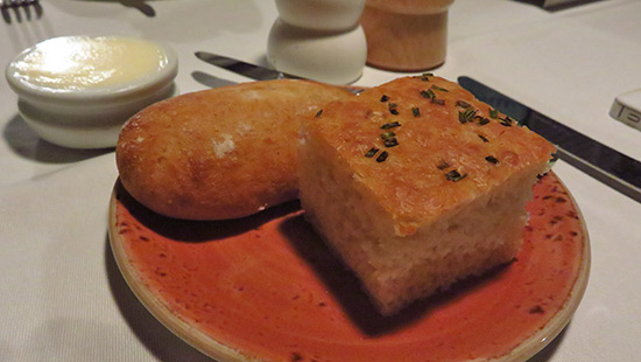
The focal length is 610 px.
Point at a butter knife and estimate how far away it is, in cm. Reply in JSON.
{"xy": [244, 67], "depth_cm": 31.9}
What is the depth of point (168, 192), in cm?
21.0
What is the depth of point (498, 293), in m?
0.20
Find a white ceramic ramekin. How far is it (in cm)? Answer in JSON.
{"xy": [91, 102], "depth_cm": 24.3}
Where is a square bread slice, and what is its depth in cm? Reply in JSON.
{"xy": [417, 185], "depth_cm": 18.2}
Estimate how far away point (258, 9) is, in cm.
41.8
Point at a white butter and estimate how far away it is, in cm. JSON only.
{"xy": [89, 62], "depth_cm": 26.6}
